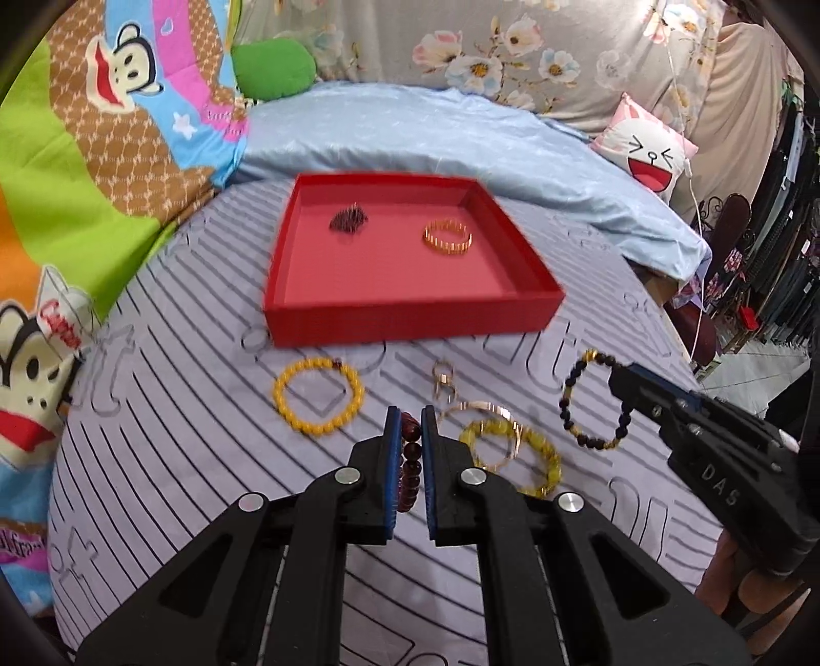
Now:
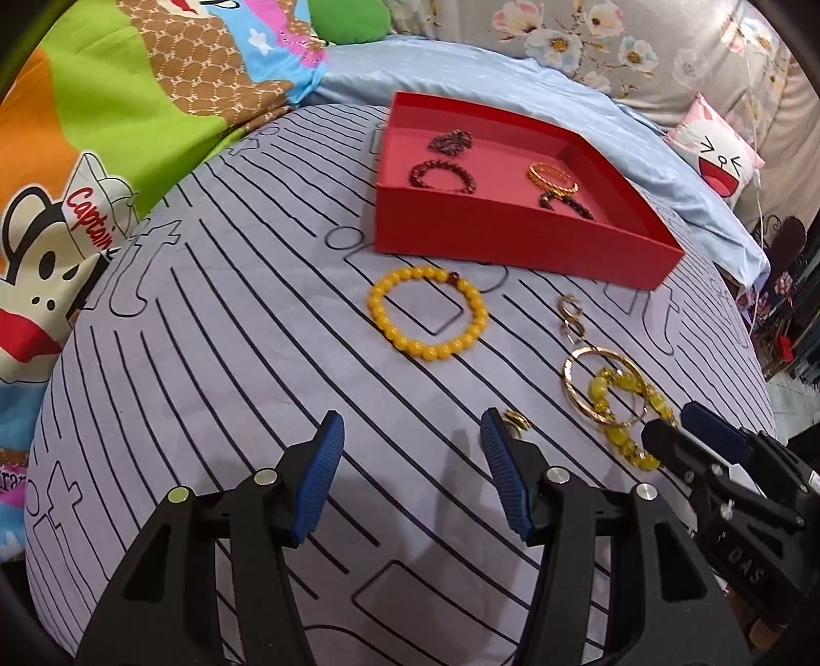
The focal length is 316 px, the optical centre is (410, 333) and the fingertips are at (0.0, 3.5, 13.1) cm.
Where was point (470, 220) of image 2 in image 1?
[347, 318]
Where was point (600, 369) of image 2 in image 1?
[470, 423]
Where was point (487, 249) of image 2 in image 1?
[368, 333]
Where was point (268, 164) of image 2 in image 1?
[196, 265]
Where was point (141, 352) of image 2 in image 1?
[122, 442]
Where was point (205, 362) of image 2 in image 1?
[168, 447]
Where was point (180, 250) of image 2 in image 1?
[137, 356]
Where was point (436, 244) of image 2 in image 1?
[324, 337]
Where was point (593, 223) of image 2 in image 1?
[462, 296]
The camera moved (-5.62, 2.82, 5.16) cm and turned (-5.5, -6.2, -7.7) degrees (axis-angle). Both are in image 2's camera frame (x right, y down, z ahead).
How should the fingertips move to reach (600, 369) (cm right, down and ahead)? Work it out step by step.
In image 1: (470, 423)
Lens distortion: too large to triangulate
Depth ≈ 16.9 cm
Right of the camera ≈ 11.8 cm
Down from the camera ≈ 2.3 cm
From the fingertips = (right, down, depth) - fingertips = (11.8, 2.3, 16.9) - (0.0, 3.5, 13.1) = (11.8, -1.2, 3.8) cm
Between the fingers? no
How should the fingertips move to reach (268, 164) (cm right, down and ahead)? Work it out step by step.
In image 1: (196, 265)
Lens distortion: too large to triangulate
Depth ≈ 24.6 cm
Right of the camera ≈ -13.4 cm
Down from the camera ≈ -15.9 cm
From the fingertips = (right, down, depth) - fingertips = (-13.4, -15.9, 24.6) - (0.0, 3.5, 13.1) = (-13.4, -19.4, 11.5) cm
Between the fingers? no
